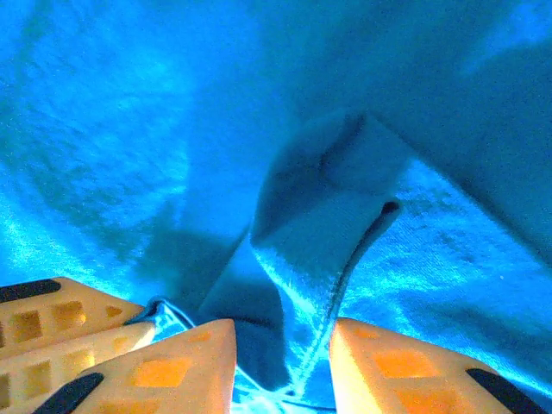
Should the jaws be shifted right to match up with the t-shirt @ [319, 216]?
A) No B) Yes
B

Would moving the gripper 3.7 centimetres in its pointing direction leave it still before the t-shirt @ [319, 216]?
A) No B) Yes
A

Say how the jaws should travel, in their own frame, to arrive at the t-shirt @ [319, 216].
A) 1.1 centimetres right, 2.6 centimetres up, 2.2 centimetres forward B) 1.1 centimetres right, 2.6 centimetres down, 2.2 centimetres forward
A

